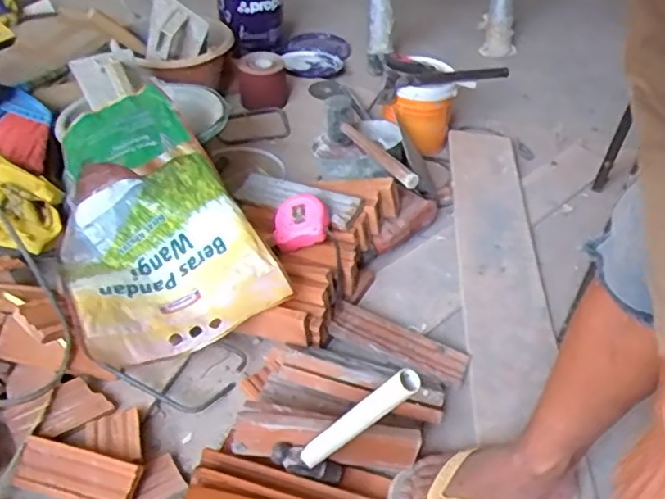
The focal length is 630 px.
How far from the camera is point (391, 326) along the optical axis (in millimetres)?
985

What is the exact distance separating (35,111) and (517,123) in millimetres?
1021

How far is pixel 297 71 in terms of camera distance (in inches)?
64.05

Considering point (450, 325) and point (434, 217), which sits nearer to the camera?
point (450, 325)

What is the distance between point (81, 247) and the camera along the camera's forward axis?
38.35 inches

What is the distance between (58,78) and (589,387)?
1.117 metres

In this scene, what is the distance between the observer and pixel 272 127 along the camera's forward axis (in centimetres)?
142.5

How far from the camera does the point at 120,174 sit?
0.953m

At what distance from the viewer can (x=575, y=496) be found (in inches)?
30.12

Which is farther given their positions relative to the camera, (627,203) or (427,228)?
(427,228)

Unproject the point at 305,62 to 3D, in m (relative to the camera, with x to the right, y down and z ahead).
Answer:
(-0.069, -0.493, 1.666)

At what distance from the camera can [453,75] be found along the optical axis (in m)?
1.303

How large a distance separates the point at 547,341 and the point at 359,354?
0.306 meters

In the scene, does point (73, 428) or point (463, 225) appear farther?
point (463, 225)

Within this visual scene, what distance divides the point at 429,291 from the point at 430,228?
150mm

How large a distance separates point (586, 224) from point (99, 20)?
1037 mm

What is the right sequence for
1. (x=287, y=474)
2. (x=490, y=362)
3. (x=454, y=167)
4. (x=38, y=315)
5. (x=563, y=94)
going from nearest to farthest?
(x=287, y=474), (x=38, y=315), (x=490, y=362), (x=454, y=167), (x=563, y=94)

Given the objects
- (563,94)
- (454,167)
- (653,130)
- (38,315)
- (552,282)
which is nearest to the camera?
(653,130)

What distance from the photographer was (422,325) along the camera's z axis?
99.9cm

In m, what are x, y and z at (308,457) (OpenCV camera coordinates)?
(-0.028, 0.244, 0.734)

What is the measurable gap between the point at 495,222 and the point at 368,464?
0.584 m

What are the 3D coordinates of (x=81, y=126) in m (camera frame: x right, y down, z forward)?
(-0.386, -0.189, 0.990)

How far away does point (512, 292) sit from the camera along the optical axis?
1058mm
